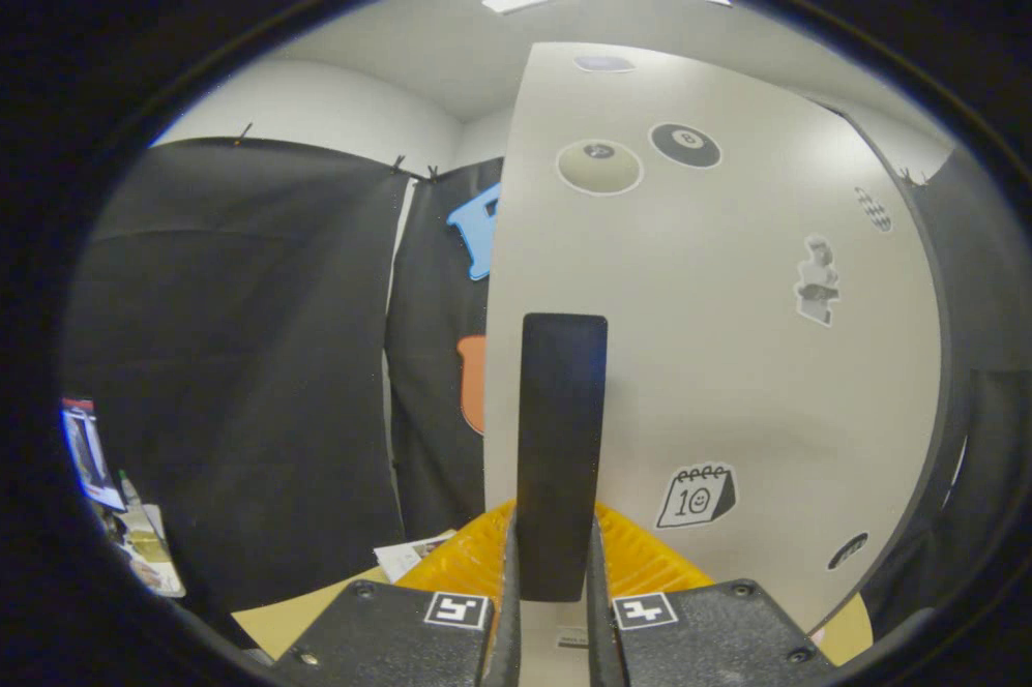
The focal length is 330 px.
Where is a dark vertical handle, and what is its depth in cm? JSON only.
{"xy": [564, 339], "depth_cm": 12.7}
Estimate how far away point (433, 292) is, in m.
0.931
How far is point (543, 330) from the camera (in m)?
0.128
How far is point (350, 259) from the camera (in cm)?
84.9
